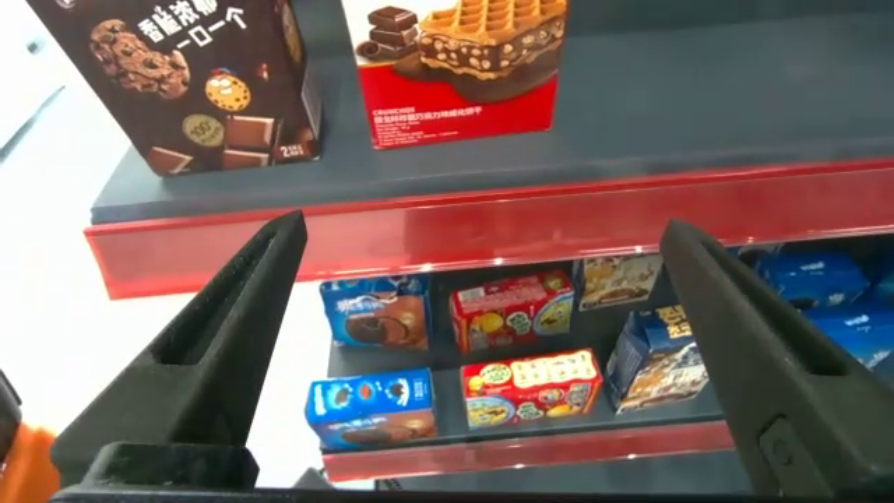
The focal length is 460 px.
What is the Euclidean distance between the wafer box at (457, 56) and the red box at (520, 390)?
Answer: 0.378 metres
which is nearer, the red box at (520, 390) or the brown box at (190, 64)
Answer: the brown box
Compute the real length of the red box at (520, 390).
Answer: 0.153 metres
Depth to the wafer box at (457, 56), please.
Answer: 0.244 metres
